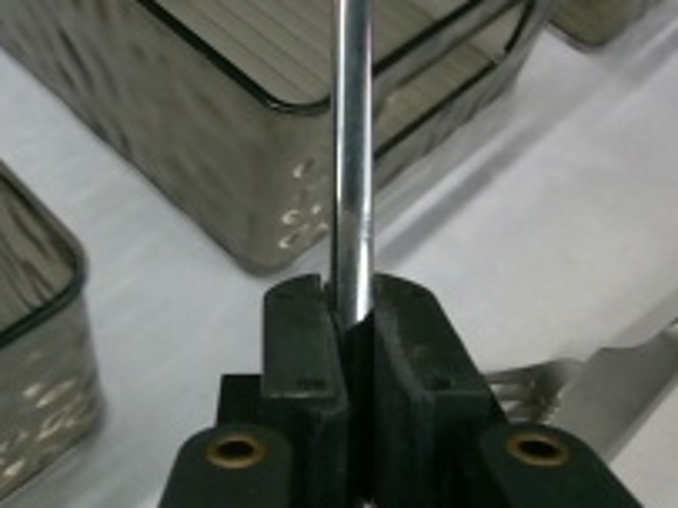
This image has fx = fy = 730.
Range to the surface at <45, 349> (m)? 0.136 m or so.
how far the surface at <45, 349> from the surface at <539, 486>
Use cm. Roughly 10.3 cm in a straight line.
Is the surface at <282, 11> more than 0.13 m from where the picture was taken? Yes.
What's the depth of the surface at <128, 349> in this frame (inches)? Maybe 8.2 in.
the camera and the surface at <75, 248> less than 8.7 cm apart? No.
